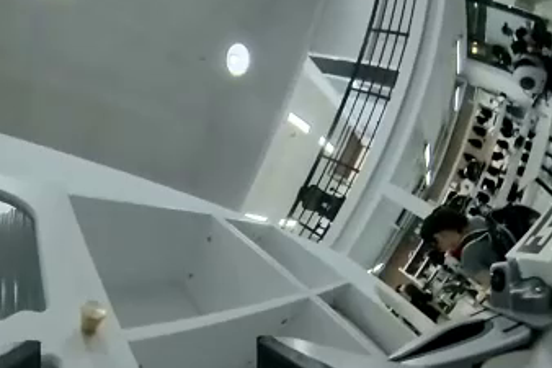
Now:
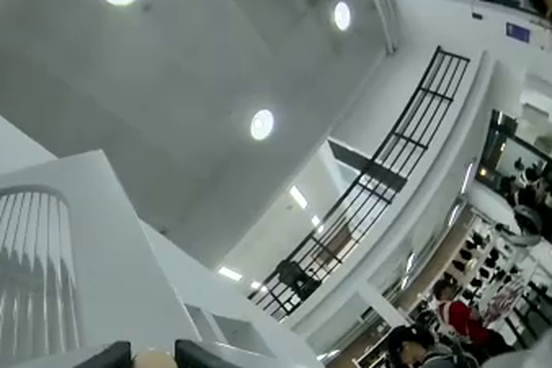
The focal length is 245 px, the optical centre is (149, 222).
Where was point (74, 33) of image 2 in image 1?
[25, 35]
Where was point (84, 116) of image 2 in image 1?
[62, 111]
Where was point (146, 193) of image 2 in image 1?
[147, 165]
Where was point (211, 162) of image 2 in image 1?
[200, 114]
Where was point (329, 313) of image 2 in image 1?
[361, 224]
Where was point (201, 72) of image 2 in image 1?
[161, 29]
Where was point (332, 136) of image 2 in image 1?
[312, 51]
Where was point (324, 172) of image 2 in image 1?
[315, 90]
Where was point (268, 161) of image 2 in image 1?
[256, 93]
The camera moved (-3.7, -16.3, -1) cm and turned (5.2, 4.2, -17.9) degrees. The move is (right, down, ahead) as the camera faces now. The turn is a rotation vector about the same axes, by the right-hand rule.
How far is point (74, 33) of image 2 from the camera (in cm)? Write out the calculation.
Match in image 1: (25, 35)
Lens distortion: too large to triangulate
Estimated depth: about 335.6 cm
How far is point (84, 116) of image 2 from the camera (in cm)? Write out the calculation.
Match in image 1: (62, 111)
Lens distortion: too large to triangulate
Estimated depth: about 427.4 cm
